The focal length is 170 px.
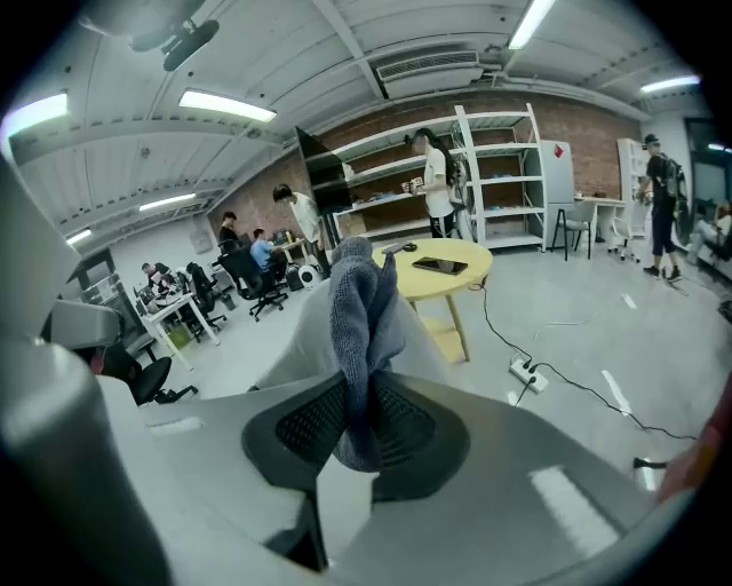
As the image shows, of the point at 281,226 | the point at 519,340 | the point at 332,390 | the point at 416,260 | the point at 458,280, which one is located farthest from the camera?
the point at 281,226

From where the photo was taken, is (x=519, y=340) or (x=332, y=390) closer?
(x=332, y=390)

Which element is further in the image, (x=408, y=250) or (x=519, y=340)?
(x=519, y=340)

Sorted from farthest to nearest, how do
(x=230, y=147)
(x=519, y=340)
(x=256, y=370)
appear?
1. (x=230, y=147)
2. (x=256, y=370)
3. (x=519, y=340)

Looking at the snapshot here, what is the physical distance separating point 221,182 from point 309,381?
544.3 cm

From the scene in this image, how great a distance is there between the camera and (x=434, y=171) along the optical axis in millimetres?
1240

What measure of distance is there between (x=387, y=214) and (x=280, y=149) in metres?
2.555

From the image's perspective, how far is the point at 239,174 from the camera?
10.641ft

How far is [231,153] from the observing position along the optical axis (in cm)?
240.7

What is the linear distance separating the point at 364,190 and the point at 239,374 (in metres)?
3.065

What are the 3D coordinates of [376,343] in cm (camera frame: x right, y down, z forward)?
(0.9, 3.6, 10.7)

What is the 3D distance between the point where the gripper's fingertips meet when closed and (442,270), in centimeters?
43.4

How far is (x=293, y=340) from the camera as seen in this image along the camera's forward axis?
17.40 inches

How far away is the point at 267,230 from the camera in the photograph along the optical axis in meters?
3.790

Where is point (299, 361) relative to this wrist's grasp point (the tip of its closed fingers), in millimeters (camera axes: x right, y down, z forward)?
(-170, 151, 341)

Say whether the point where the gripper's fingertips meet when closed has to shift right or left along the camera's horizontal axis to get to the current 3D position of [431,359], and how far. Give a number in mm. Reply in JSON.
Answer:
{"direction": "right", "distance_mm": 132}

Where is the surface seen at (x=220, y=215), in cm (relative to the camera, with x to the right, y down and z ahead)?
(-424.1, -214.7, 408.7)

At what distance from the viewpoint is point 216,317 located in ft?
8.148

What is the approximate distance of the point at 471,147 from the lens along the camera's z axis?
1.500 m

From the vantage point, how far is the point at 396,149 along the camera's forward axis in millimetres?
2256

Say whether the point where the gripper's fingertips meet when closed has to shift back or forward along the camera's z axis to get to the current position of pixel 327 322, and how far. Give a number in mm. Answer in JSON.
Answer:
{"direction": "forward", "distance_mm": 334}

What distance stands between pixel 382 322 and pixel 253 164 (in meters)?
4.741

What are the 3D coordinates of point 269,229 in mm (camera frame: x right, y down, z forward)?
(-2231, -1396, 3750)

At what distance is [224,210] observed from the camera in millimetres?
3936

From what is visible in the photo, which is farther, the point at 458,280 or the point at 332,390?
the point at 458,280

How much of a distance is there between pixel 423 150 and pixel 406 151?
1.259 metres

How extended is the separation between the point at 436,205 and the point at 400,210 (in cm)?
143.1
